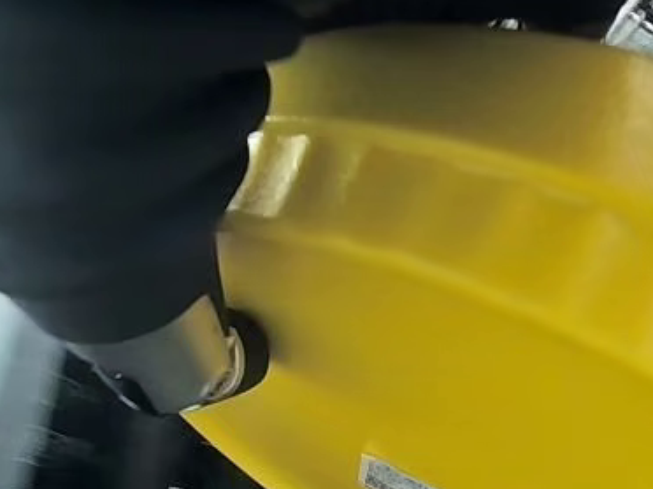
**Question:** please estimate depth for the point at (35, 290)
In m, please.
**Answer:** 0.069 meters

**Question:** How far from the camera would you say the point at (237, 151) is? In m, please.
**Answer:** 0.073 meters

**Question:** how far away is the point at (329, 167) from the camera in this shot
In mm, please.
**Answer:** 85 millimeters

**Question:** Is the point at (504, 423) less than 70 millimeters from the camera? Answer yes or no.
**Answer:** no

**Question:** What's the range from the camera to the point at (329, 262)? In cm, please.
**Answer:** 8.5 centimeters

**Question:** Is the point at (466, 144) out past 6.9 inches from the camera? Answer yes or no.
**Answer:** no

